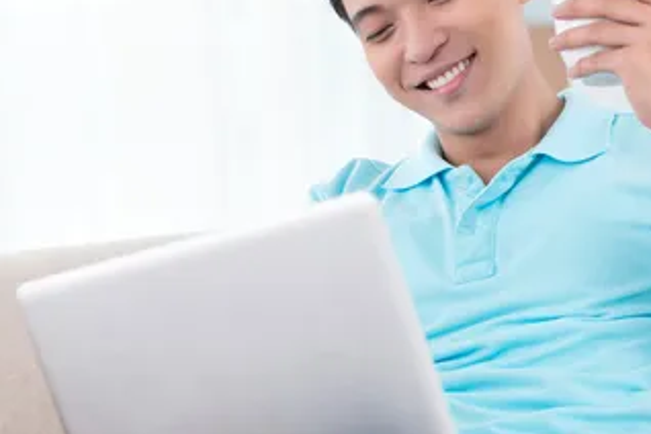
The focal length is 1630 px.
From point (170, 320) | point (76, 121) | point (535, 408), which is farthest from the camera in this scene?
point (76, 121)

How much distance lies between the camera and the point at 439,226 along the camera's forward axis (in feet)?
5.90

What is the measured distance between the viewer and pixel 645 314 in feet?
5.44

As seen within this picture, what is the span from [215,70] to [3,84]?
0.49 metres

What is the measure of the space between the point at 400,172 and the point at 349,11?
7.8 inches

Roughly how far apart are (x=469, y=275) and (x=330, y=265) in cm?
49

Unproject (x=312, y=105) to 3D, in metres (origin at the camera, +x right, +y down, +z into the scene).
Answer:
(-0.03, -0.25, 3.69)

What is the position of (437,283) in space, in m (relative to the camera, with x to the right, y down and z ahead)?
(0.12, 0.07, 1.75)

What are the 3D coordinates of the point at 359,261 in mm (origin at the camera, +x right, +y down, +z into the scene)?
(26, 34, 1261)

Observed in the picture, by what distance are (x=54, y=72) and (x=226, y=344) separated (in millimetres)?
2102

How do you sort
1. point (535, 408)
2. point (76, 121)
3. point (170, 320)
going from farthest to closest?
1. point (76, 121)
2. point (535, 408)
3. point (170, 320)

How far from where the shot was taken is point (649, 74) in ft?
5.05

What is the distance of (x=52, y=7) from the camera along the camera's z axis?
10.8 ft

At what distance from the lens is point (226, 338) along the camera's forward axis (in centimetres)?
127

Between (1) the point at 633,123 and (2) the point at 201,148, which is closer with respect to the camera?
(1) the point at 633,123

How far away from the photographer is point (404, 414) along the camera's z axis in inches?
51.5

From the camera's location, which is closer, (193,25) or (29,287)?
(29,287)

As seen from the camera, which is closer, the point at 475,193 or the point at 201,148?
the point at 475,193

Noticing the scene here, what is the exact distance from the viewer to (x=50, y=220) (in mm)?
3277

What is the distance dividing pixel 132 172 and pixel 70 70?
250 mm

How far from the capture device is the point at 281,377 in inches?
50.6

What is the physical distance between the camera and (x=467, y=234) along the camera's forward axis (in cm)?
176

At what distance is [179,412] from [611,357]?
1.69 feet
